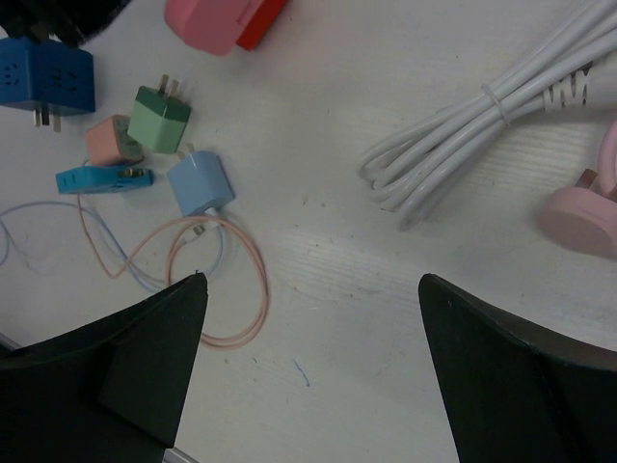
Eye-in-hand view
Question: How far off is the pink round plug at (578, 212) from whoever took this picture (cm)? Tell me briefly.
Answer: That's 18 centimetres.

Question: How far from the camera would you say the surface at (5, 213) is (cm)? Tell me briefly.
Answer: Approximately 48 centimetres.

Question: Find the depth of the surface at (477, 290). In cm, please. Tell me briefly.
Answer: Depth: 23 centimetres.

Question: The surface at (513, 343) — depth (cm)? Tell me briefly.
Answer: Its depth is about 8 centimetres.

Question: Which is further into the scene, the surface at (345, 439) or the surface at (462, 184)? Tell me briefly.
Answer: The surface at (345, 439) is the farther one.

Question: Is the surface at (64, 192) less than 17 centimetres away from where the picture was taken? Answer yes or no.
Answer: no

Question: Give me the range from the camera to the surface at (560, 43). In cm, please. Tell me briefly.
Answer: About 17 centimetres from the camera.

